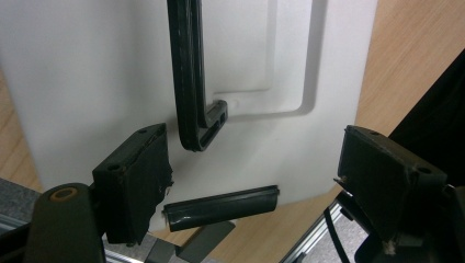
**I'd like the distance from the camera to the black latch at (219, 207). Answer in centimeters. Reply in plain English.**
The camera is separated from the black latch at (219, 207) by 13.7cm.

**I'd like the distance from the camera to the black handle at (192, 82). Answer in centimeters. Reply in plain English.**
The camera is separated from the black handle at (192, 82) by 6.6cm.

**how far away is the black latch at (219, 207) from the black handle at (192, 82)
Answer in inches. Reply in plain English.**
Between the black handle at (192, 82) and the black latch at (219, 207), the distance is 3.6in.

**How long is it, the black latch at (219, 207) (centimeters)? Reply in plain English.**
The span of the black latch at (219, 207) along its longest direction is 6.6cm.

